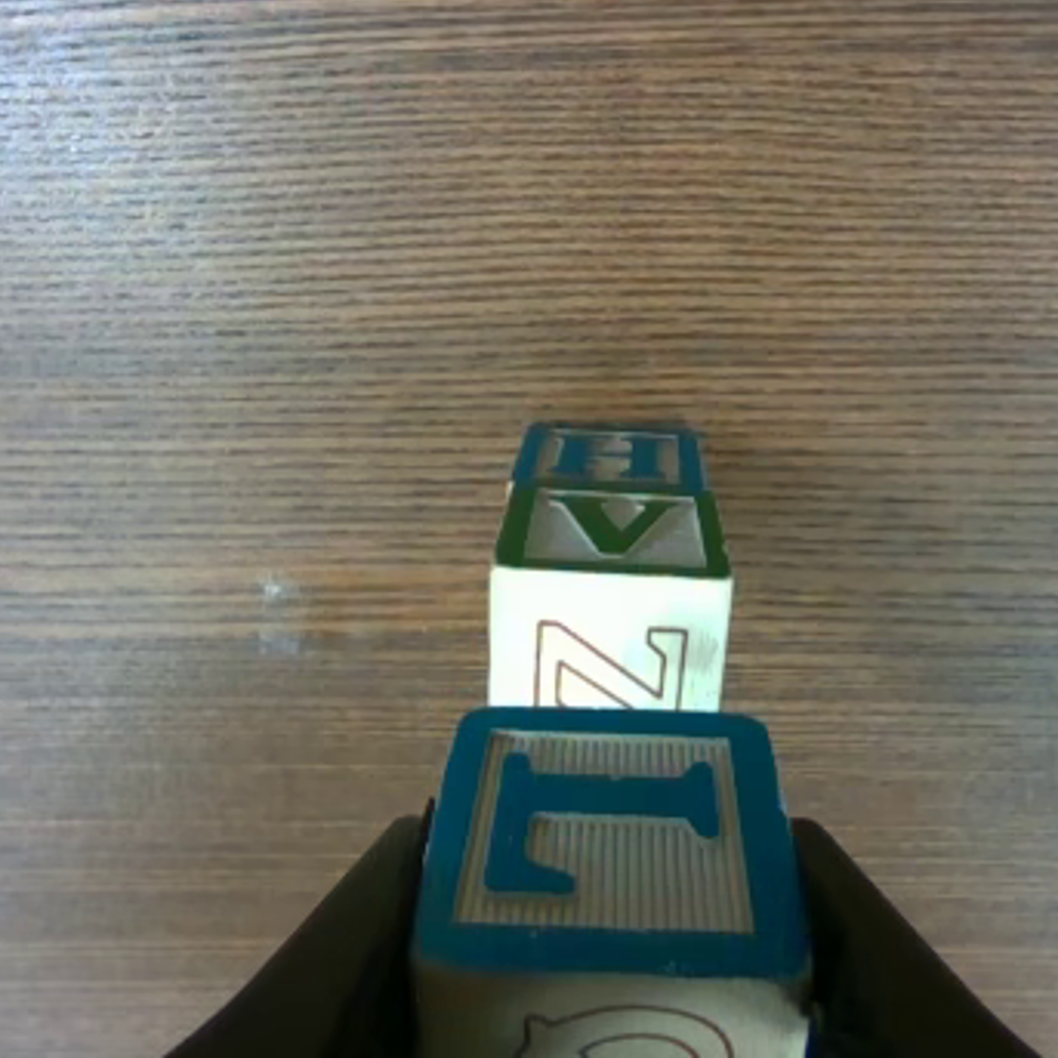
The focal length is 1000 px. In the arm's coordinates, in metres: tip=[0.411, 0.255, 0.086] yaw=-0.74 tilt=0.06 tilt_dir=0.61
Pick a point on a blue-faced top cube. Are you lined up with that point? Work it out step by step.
Blue-faced top cube: pixel (630, 458)
Where the gripper would land: (607, 681)
Offset right in the image ≈ 0.004 m
Offset up in the image ≈ 0.015 m
Image right, in the arm's axes = (cos(yaw), sin(yaw)) = (cos(-0.74), sin(-0.74)) = (0.738, -0.674)
Image up, in the arm's axes = (-sin(yaw), cos(yaw)) = (0.674, 0.738)
Move = offset right × image right + offset up × image up = 0.004 × (0.738, -0.674) + 0.015 × (0.674, 0.738) = (0.013, 0.008) m
Goal = tip + move = (0.411, 0.255) + (0.013, 0.008) = (0.424, 0.263) m
Length of the move = √(0.013² + 0.008²) = 0.015 m
Lined up (within 0.02 m)? 0.015 < 0.02, so yes
